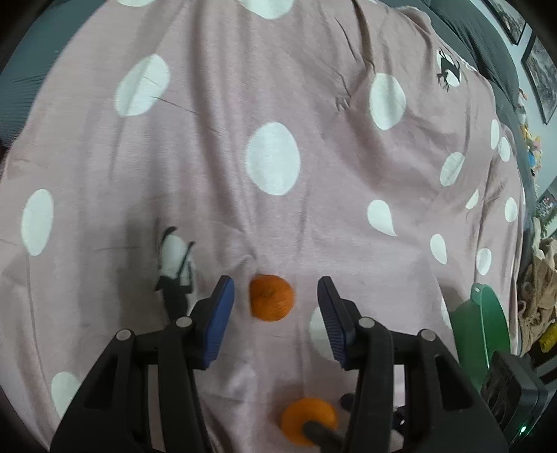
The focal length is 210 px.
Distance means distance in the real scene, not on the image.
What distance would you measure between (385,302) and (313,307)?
0.104m

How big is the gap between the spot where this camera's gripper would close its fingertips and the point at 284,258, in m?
0.088

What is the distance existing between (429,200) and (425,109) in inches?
6.88

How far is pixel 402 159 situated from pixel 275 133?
186mm

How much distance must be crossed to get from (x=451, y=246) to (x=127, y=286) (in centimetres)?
57.8

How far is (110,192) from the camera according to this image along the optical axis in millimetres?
146

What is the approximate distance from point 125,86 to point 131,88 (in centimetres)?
1.2

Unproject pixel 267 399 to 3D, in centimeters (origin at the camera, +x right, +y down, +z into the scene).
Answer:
(-0.9, 14.1, 13.5)

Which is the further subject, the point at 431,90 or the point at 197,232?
the point at 431,90

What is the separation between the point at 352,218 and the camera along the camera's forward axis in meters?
0.263

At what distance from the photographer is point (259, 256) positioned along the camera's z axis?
0.206 metres

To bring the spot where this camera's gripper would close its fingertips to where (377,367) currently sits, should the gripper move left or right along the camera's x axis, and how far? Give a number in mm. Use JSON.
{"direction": "right", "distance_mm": 32}

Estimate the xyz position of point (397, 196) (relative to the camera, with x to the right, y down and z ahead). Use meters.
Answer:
(0.191, -0.051, 0.304)

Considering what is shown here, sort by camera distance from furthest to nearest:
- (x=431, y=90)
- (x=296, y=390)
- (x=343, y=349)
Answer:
(x=431, y=90) → (x=296, y=390) → (x=343, y=349)

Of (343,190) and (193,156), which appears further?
(343,190)

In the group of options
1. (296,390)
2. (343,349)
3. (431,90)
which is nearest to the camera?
(343,349)

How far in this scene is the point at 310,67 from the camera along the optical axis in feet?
0.600

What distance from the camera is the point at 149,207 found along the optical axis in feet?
0.510

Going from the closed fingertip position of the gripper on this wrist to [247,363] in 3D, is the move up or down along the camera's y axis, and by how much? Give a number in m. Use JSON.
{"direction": "down", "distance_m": 0.059}

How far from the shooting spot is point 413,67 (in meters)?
0.176

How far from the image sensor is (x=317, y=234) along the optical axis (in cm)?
23.1

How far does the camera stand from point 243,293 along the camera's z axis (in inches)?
6.44

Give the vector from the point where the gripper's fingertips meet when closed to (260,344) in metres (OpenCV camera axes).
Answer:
(-0.016, 0.067, 0.036)

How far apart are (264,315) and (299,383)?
7.5 centimetres

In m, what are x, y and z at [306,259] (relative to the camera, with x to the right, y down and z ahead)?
(0.029, 0.034, 0.228)

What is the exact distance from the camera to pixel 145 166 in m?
0.152

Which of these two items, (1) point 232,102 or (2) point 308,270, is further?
(2) point 308,270
